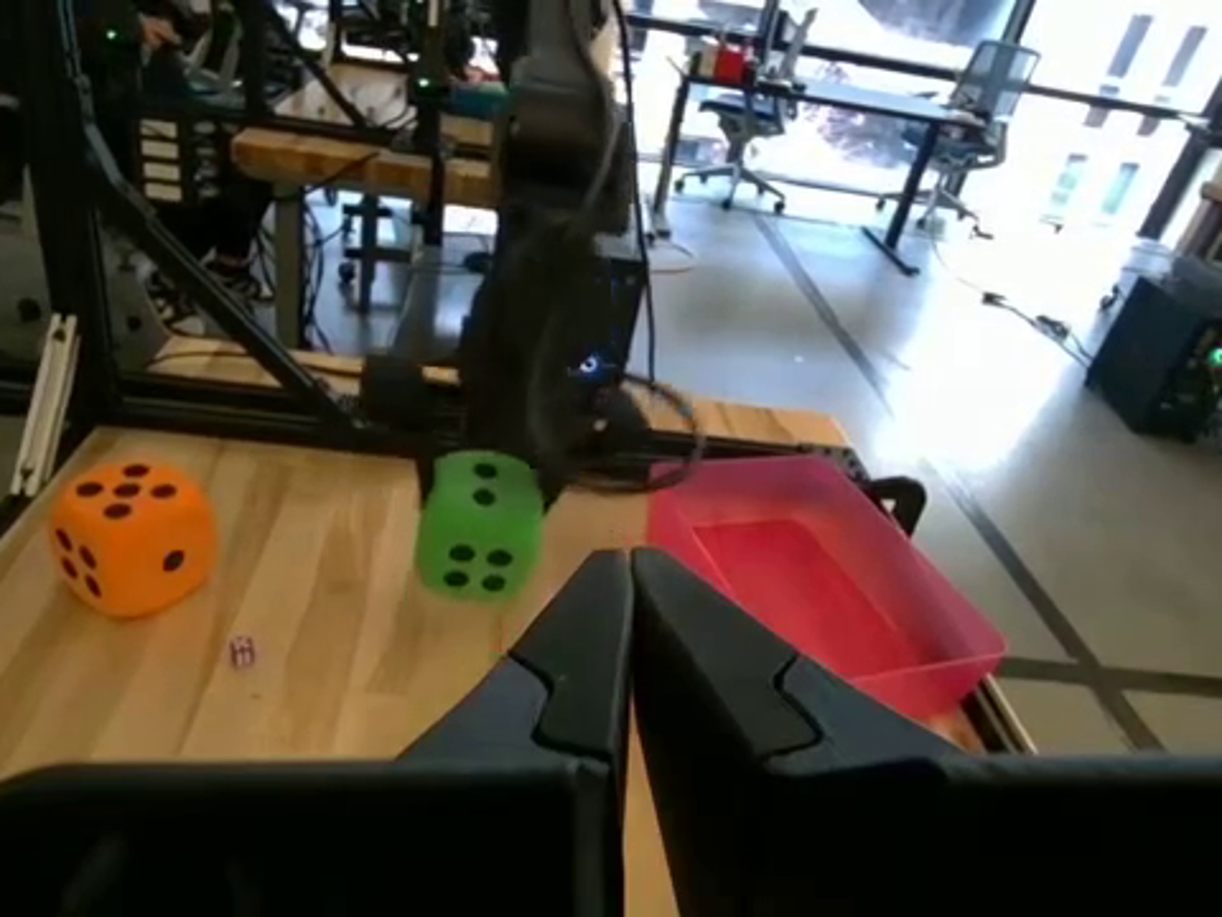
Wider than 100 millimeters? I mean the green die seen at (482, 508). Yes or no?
no

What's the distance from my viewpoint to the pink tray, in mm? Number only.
784

